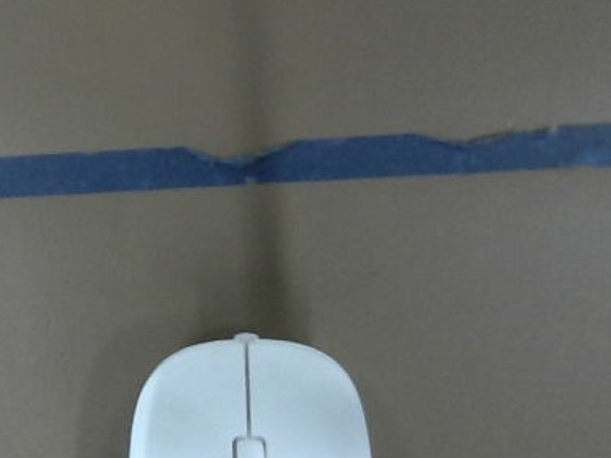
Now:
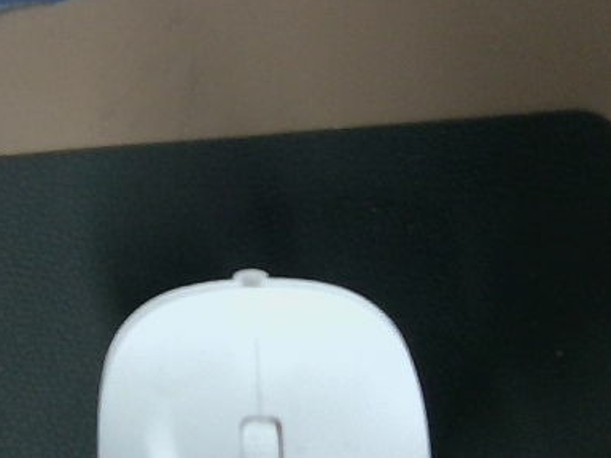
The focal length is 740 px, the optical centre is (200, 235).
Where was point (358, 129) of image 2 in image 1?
out of view
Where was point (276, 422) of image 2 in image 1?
moved
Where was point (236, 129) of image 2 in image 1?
out of view
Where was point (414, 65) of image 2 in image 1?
out of view
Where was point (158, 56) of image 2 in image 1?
out of view
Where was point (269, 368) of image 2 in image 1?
moved
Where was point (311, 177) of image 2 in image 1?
out of view
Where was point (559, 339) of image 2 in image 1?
out of view
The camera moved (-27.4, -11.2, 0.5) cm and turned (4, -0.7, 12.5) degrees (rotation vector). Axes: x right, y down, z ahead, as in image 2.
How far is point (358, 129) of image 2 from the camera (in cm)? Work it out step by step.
Match in image 1: out of view, so can't triangulate
Estimated depth ≈ 15.6 cm
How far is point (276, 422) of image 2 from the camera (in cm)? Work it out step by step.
Match in image 1: it moved, so can't triangulate
Estimated depth ≈ 12.3 cm
